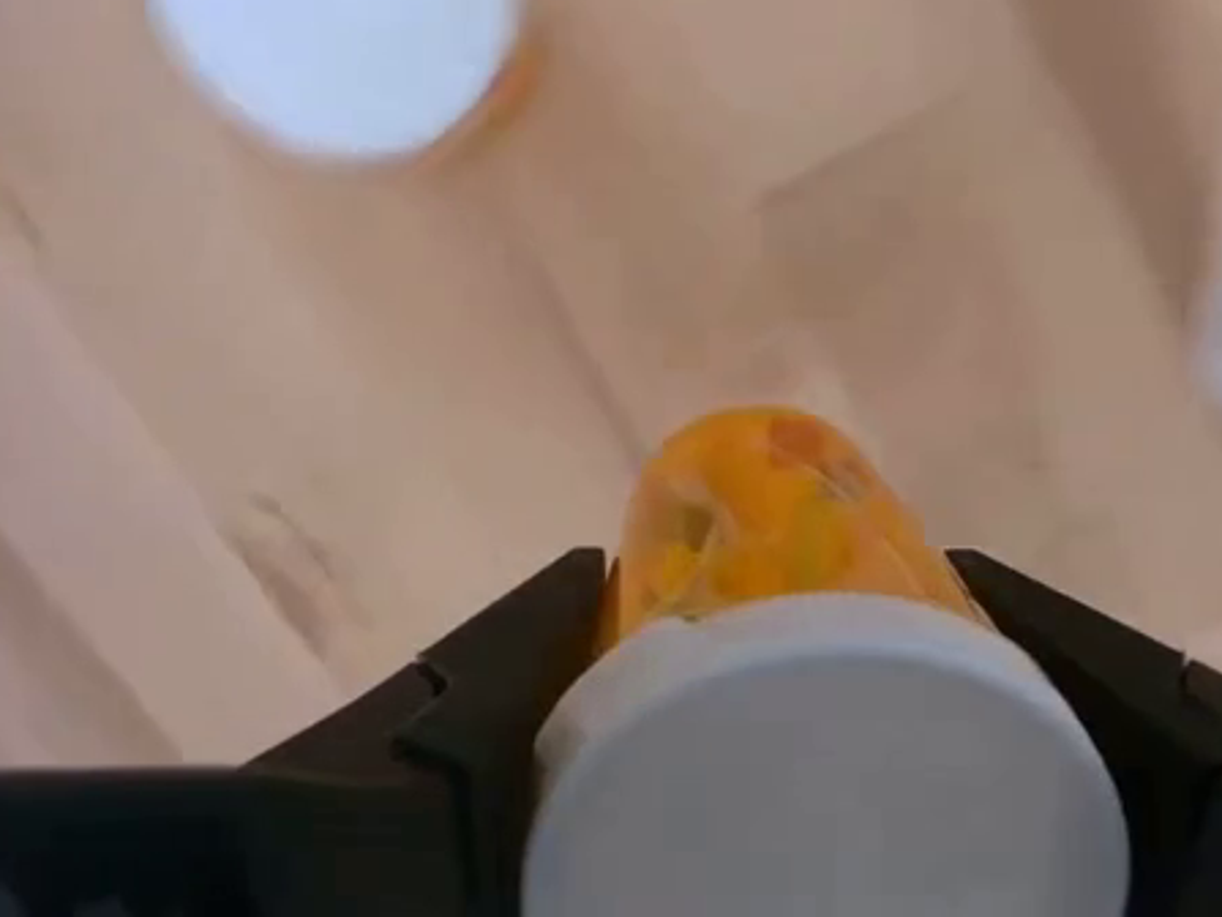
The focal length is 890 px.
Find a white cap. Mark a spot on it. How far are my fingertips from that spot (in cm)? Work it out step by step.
Where the fingertips would meet: at (785, 584), depth ≈ 10.9 cm
White cap: at (819, 754), depth ≈ 6.9 cm
Ahead = object depth - fingertip depth = 6.9 - 10.9 = -4.0 cm
Right of the fingertips ≈ -0.1 cm
Down from the fingertips ≈ 0.6 cm
Straight-line distance = √(ahead² + right² + down²) = √((-4.0)² + (-0.1)² + 0.6²) = 4.0 cm
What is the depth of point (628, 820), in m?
0.07
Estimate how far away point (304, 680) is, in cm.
21.4
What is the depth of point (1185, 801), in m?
0.06
